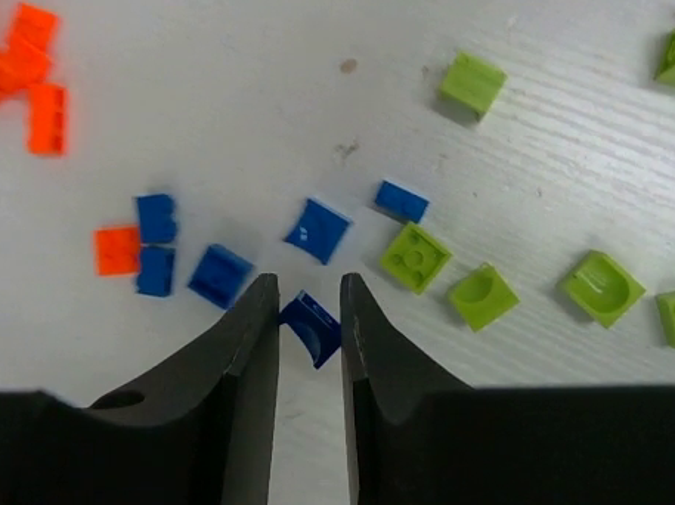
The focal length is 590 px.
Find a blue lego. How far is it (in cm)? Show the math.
Location: (219, 276)
Endpoints: (206, 299), (233, 253)
Span in pixels = sqrt((233 - 206)^2 + (299 - 253)^2) = 53 px
True span ≈ 1.8 cm
Depth = focal length * true span / span in pixels = 590 * 1.8 / 53 = 20.0 cm
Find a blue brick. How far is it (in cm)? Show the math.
Location: (310, 324)
Endpoints: (286, 305), (333, 352)
Span in pixels = sqrt((333 - 286)^2 + (352 - 305)^2) = 66 px
True span ≈ 1.7 cm
Depth = focal length * true span / span in pixels = 590 * 1.7 / 66 = 15.2 cm
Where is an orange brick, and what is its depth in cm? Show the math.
Location: (117, 244)
Endpoints: (116, 228), (119, 274)
Span in pixels = sqrt((119 - 116)^2 + (274 - 228)^2) = 46 px
True span ≈ 1.6 cm
Depth = focal length * true span / span in pixels = 590 * 1.6 / 46 = 20.5 cm
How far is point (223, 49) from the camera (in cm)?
19.6
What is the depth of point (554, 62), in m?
0.180
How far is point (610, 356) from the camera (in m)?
0.177
